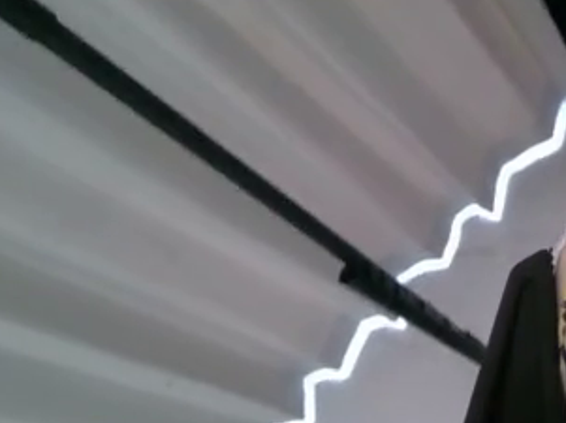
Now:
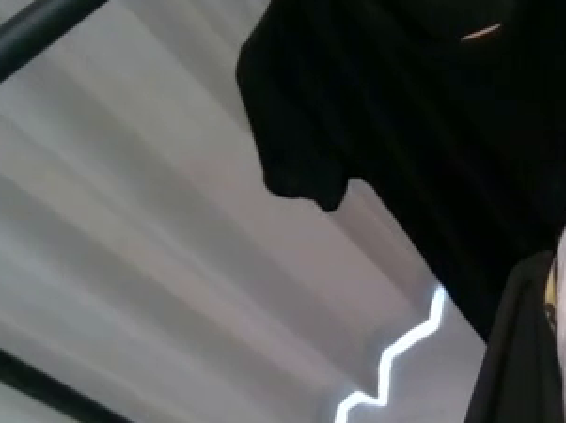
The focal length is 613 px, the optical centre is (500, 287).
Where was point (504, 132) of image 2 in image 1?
out of view
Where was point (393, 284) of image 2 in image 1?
[520, 97]
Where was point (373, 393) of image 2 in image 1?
[488, 207]
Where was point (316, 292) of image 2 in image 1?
[441, 97]
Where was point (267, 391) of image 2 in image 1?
[391, 196]
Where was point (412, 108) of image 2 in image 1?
out of view
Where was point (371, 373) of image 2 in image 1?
[488, 187]
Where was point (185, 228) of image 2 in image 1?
[315, 16]
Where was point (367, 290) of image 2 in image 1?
[491, 100]
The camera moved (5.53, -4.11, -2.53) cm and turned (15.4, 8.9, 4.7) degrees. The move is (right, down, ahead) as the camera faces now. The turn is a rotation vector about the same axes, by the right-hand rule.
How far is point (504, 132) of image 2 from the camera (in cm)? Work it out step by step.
Same point in image 1: out of view, so can't triangulate
Estimated depth ~ 70.1 cm
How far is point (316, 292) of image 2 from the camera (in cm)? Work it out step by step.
Same point in image 1: (441, 97)
Lens distortion: small
Without the rotation = (441, 97) rotated by (-15.4, -8.9, -4.7) degrees = (338, 274)
Disparity in x = 338 - 316 = 22 px
Pixels from centre = 338 - 500 = -162 px
Depth = (focal length * move right - pixels from centre * move ahead) / disparity = (613 * 5.53 - (-162) * (-2.53)) / 22 = (3389.89 - 409.86) / 22 = 2980.03 / 22 = 135.5 cm
